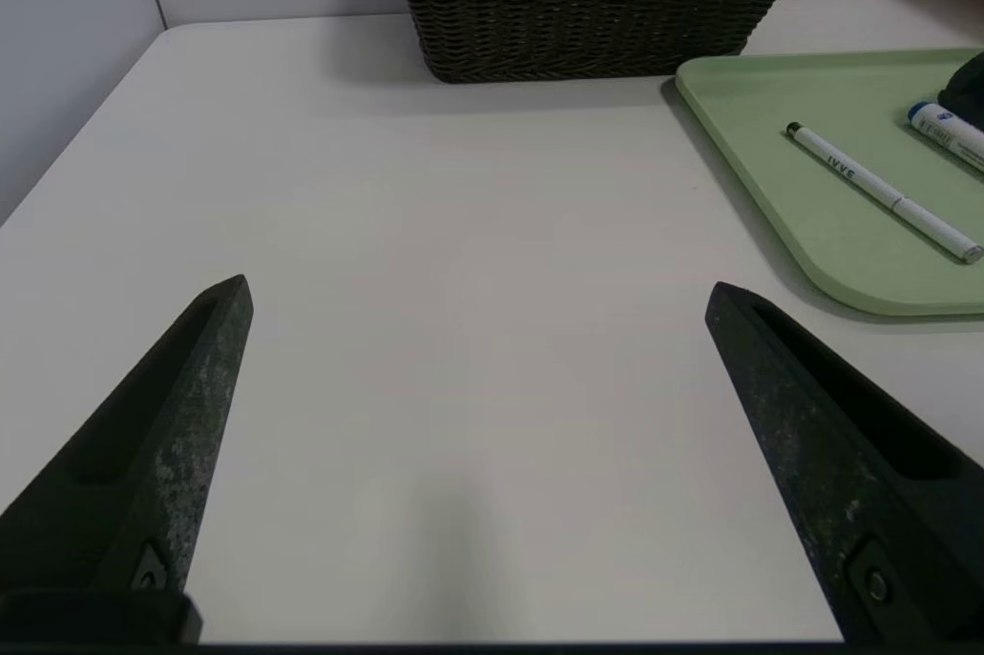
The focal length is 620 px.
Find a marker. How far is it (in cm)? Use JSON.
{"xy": [932, 227], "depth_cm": 30.3}
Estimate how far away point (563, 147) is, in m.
0.387
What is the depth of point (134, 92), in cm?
47.3
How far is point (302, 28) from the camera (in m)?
0.559
